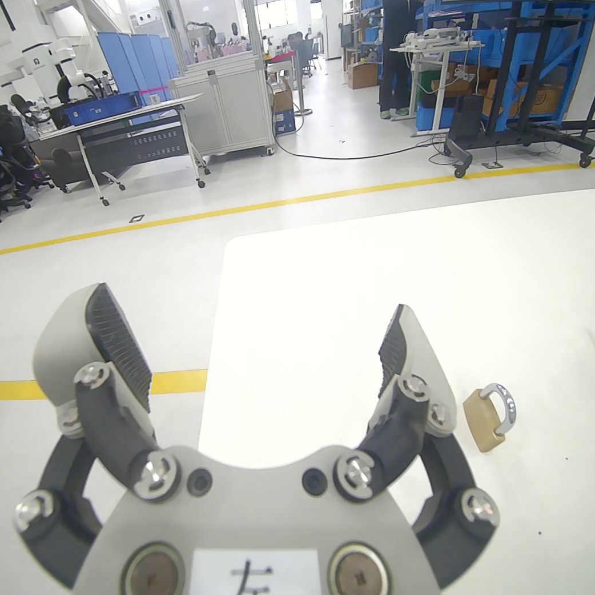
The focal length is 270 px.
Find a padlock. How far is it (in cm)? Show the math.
Pixel: (483, 422)
Opposite edges: (481, 389), (503, 441)
Size in pixels = sqrt((503 - 481)**2 + (441 - 389)**2) = 56 px
True size ~ 4.3 cm
Depth = focal length * true size / size in pixels = 270 * 4.3 / 56 = 20.7 cm
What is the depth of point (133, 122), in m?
2.507
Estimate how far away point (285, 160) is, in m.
2.772
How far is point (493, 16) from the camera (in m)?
2.050
